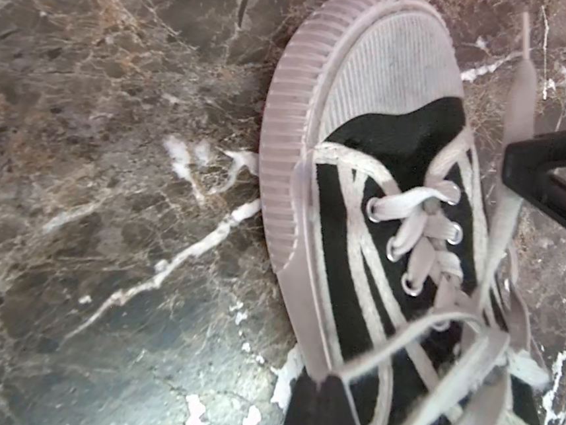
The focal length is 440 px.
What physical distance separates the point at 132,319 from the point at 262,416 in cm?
7.1

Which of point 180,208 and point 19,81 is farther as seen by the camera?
point 180,208

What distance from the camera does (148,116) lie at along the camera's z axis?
6.45 inches

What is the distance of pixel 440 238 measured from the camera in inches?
6.93

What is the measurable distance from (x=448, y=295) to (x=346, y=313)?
40 mm

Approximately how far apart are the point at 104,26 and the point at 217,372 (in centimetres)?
13.0

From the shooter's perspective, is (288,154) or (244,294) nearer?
(288,154)

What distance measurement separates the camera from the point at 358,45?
15.5cm

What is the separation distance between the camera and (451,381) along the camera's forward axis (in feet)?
0.517

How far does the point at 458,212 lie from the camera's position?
18.2cm

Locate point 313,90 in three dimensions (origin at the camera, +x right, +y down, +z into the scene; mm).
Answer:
(11, -41, 155)

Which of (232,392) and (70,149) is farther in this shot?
(232,392)

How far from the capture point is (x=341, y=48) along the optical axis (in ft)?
0.504

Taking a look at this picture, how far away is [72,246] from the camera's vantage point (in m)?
0.160

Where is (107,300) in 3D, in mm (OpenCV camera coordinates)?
(-61, 28, 167)

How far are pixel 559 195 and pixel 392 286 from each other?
68 mm

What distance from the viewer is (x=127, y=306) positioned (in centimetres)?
17.1

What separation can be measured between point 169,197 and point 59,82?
0.172 feet

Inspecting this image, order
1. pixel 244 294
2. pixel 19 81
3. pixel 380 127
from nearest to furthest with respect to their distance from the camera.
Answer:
pixel 19 81, pixel 380 127, pixel 244 294

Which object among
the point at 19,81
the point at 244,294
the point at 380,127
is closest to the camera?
the point at 19,81

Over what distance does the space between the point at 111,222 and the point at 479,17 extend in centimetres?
21.3

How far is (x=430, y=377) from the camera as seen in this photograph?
16.5 centimetres

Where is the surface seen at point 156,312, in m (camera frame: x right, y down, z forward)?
(-0.046, 0.033, 0.176)
